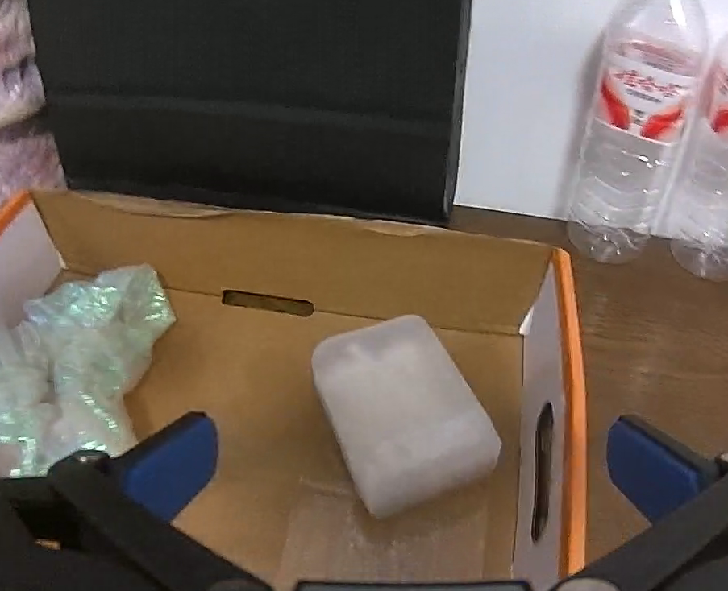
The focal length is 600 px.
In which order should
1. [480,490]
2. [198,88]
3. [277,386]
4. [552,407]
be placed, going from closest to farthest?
[552,407] < [480,490] < [198,88] < [277,386]

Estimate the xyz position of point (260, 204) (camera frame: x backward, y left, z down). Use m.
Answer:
(-0.338, 0.060, -0.052)

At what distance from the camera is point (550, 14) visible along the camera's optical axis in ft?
1.116

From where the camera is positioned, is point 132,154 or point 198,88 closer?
point 198,88

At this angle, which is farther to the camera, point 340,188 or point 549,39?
point 549,39

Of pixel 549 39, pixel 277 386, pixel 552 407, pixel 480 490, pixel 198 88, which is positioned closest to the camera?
pixel 552 407

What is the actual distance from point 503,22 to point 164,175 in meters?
0.235

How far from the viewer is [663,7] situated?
0.282m

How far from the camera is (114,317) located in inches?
12.10

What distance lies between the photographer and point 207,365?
0.335 m

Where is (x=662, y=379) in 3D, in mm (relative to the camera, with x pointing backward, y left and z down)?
(-325, -177, 52)

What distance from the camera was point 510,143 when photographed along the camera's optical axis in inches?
16.33

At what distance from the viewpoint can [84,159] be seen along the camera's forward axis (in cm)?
35.1

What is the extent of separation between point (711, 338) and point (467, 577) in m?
0.229

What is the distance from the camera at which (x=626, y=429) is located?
4.80 inches

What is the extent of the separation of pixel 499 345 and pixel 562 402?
0.336 feet

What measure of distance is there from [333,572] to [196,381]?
0.135 metres

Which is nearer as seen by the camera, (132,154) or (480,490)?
(480,490)

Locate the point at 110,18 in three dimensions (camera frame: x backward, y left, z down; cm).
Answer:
(-28.0, 14.1, -14.8)

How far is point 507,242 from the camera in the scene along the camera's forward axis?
0.302m

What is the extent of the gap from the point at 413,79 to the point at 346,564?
0.228 m

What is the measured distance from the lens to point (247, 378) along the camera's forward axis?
1.082ft

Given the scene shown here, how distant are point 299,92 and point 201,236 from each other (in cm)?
10.5
